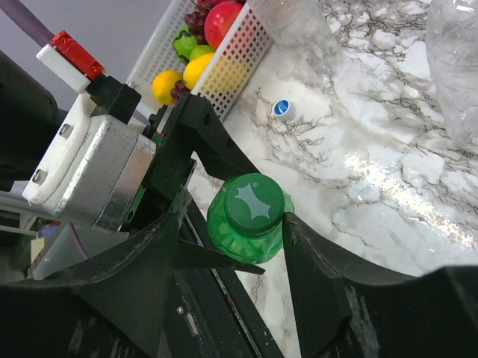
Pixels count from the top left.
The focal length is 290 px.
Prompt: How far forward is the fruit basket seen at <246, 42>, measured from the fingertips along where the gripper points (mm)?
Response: 387 mm

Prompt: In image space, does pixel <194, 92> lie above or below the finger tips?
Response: above

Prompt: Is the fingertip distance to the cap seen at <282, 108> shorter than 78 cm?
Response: yes

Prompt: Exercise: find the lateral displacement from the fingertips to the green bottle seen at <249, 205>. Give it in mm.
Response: right: 10 mm

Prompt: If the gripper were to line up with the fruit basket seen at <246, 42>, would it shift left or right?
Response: right

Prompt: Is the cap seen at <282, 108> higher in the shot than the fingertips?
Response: yes

